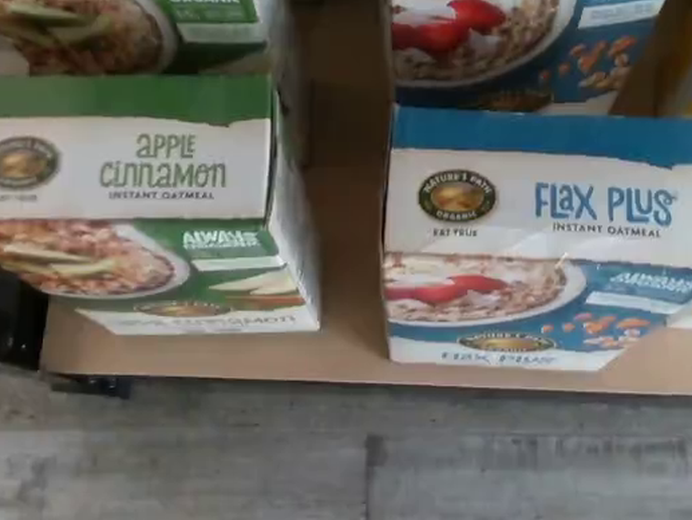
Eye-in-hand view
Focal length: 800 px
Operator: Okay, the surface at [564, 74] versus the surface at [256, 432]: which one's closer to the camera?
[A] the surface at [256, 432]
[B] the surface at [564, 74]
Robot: B
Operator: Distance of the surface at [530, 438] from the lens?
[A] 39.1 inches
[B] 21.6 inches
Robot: B
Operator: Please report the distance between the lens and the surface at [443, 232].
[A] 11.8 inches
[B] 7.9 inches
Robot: A
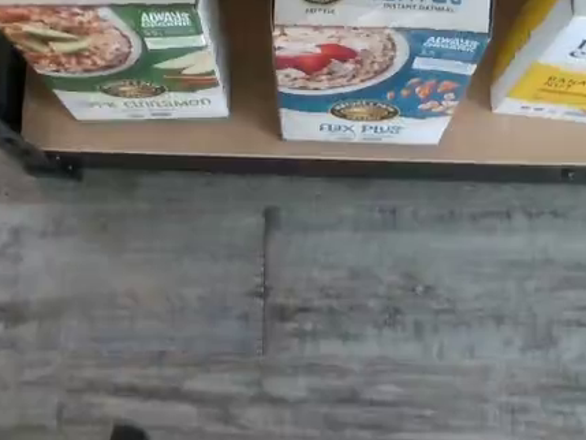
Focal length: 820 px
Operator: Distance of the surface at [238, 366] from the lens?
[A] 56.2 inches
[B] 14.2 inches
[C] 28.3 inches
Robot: C
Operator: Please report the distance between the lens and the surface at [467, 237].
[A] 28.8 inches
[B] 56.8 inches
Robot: A
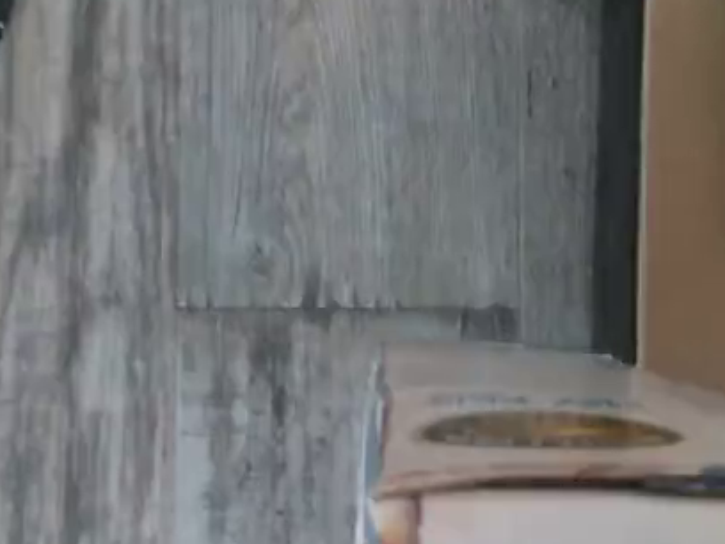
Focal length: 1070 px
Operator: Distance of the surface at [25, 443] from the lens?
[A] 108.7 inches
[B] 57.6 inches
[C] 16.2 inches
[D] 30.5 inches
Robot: C
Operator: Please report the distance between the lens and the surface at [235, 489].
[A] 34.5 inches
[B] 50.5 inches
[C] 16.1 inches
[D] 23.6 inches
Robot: C
